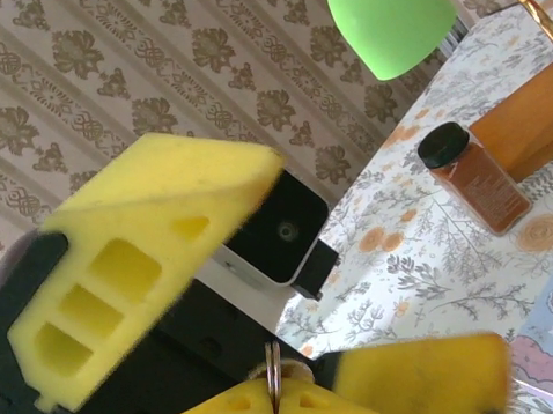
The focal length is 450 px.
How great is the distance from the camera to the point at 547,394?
0.218 metres

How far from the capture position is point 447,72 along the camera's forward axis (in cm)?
72.4

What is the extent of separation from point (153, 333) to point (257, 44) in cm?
66.4

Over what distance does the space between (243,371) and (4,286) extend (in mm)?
81

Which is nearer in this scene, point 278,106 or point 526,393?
point 526,393

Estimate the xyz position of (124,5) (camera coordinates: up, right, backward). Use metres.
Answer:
(0.288, -0.218, -0.655)

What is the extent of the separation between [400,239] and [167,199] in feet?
1.577

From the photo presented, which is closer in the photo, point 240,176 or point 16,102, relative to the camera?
point 240,176

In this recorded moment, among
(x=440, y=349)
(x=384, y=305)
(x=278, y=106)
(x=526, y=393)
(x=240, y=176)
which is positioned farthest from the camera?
(x=278, y=106)

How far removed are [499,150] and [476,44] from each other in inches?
12.63

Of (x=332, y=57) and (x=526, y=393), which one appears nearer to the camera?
(x=526, y=393)

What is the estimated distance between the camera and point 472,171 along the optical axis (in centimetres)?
38.2

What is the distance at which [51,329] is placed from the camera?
83mm

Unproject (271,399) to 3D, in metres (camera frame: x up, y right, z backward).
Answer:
(-0.035, -0.001, -0.079)

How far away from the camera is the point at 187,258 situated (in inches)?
2.91

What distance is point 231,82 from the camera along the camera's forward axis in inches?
28.30

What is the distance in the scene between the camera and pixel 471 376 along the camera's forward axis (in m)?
0.092

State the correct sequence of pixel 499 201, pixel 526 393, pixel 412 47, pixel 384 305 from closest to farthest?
pixel 526 393, pixel 412 47, pixel 499 201, pixel 384 305

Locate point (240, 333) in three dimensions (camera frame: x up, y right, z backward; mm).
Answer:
(-41, -12, -146)

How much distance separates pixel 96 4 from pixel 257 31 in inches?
9.36

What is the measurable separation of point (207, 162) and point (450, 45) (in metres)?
0.863

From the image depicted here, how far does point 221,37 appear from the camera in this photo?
707 millimetres

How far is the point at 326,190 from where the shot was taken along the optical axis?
0.792 m
